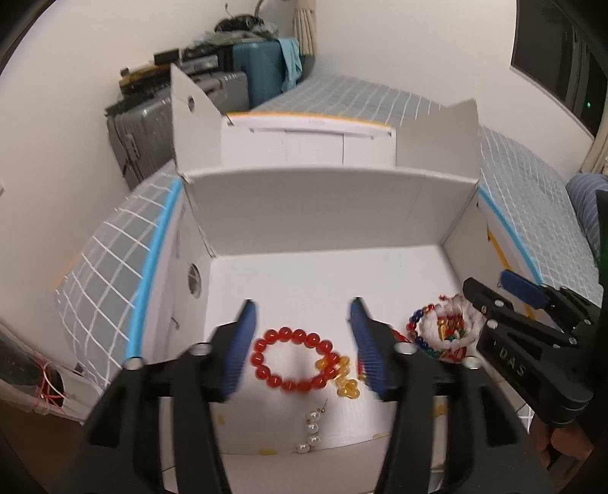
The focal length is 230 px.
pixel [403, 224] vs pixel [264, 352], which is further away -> pixel [403, 224]
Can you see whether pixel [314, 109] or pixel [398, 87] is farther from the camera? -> pixel [398, 87]
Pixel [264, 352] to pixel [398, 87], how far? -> 1199 mm
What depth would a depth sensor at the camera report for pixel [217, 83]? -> 544 mm
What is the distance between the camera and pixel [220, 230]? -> 236 mm
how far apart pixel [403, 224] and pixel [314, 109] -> 619 mm
